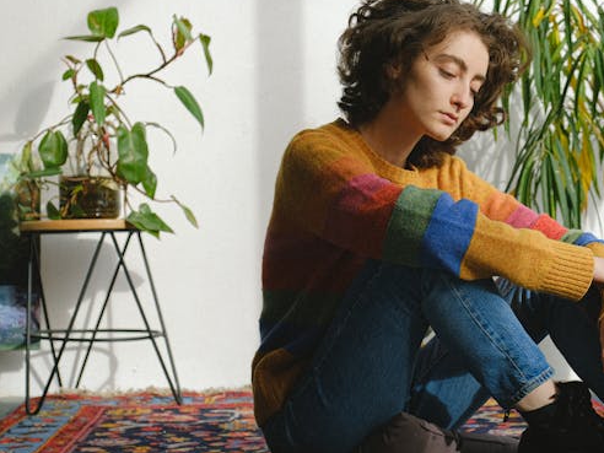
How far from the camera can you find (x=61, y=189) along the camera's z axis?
2.75 m

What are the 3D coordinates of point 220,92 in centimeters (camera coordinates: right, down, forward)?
(-26, -42, 304)

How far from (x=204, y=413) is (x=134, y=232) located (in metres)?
0.68

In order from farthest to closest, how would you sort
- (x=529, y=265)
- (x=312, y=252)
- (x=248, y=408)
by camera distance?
(x=248, y=408)
(x=312, y=252)
(x=529, y=265)

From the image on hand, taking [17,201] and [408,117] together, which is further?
[17,201]

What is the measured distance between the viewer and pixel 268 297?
1.63m

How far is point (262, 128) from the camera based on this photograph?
120 inches

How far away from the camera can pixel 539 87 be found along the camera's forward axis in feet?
8.72

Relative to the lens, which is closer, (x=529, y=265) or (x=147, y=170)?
(x=529, y=265)

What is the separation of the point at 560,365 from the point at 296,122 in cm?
112

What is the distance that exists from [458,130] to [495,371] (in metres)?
0.63

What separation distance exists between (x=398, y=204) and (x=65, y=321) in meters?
1.85

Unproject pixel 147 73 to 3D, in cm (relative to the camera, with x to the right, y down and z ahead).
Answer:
(-48, -48, 300)

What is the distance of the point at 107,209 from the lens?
2734 millimetres

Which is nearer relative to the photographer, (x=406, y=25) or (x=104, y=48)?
(x=406, y=25)

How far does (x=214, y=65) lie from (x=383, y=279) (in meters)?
1.77

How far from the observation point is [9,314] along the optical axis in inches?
112

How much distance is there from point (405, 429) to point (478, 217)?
0.39 meters

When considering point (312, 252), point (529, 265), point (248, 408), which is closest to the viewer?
point (529, 265)

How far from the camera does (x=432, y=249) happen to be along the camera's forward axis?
52.7 inches

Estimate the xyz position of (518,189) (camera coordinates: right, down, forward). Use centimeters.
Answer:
(64, -11, 280)

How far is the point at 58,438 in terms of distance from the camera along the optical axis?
7.12 ft

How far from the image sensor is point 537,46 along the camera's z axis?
2702mm
